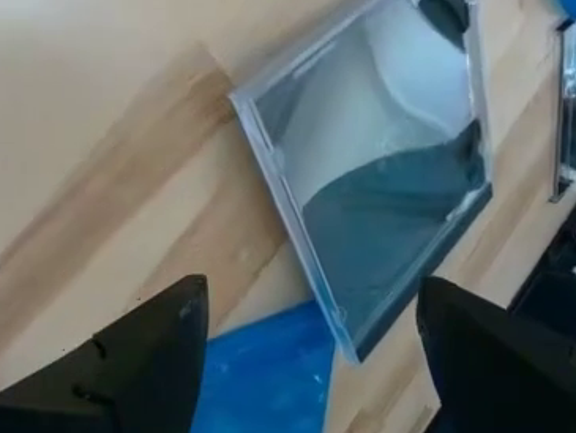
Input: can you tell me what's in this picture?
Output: a clear plastic case with a dark edge lies on a wood-grain surface by something flat and blue, with two dark gripper fingers at the bottom and part of another case at the right edge.
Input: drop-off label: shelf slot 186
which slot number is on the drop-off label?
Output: the label says slot 186.
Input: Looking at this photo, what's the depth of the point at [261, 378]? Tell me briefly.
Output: 240 millimetres or so.
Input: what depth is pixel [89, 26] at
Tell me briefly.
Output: That's 140 millimetres.
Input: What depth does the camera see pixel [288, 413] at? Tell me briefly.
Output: About 264 millimetres from the camera.
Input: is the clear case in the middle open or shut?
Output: looks shut
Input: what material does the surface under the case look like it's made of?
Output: wood
